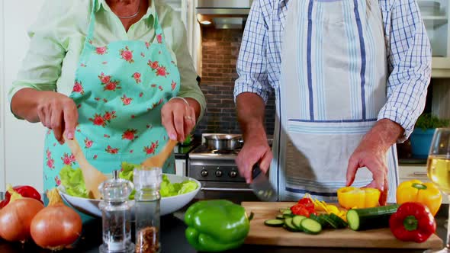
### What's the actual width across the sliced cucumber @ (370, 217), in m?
Approx. 0.04 m.

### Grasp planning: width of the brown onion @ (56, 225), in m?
Approx. 0.08 m.

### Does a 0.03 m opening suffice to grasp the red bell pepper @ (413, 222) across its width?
No.

